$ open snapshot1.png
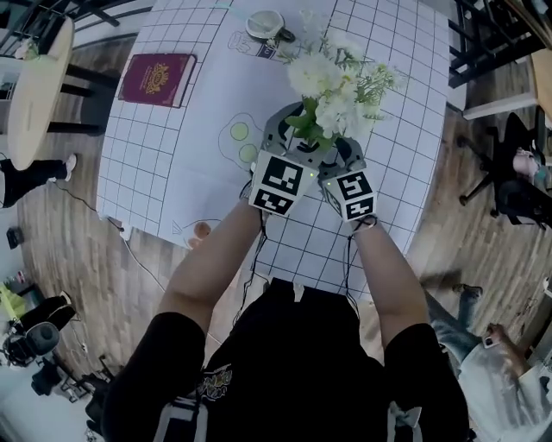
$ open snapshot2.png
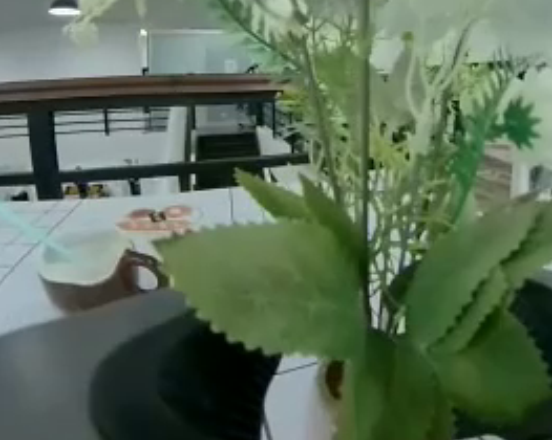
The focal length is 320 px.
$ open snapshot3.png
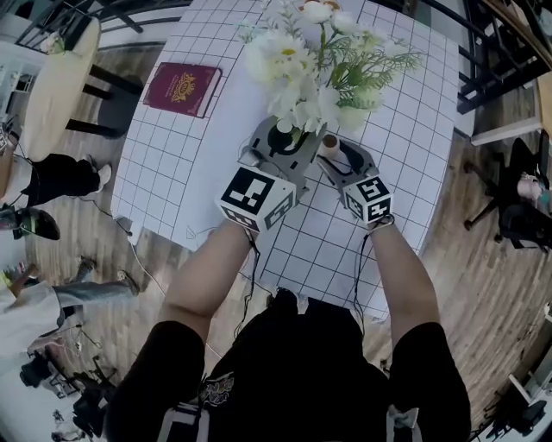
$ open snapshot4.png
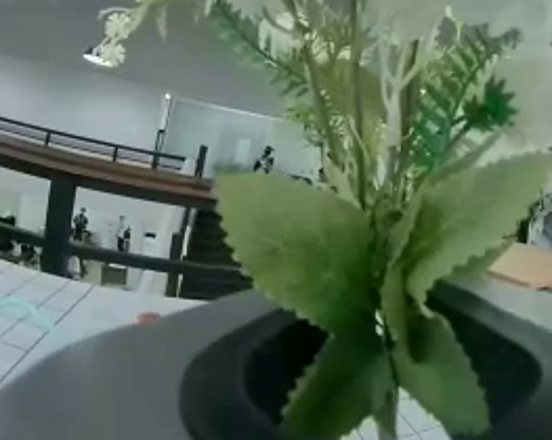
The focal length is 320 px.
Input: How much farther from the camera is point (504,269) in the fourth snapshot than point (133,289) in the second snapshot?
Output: 77.3 cm
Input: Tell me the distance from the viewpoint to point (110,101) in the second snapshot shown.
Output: 73.2 cm
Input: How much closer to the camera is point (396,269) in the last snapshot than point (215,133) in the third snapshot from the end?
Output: 595.9 cm
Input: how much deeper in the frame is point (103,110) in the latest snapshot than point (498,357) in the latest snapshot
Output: 535.5 cm
